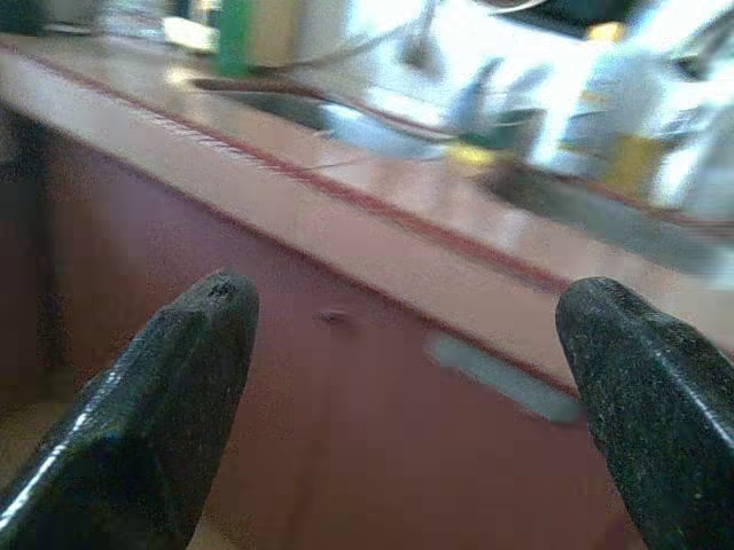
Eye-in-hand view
For the log: distance between point (674,339) and point (354,57) in millimetres? Tell me briefly. Estimated: 993 mm.
Need the farther of point (354,57) and point (302,134) from the camera. Answer in a sentence. The more distant is point (354,57).
checking depth order, point (642,312) or point (499,377) nearer the camera? Answer in a sentence. I'd say point (642,312).
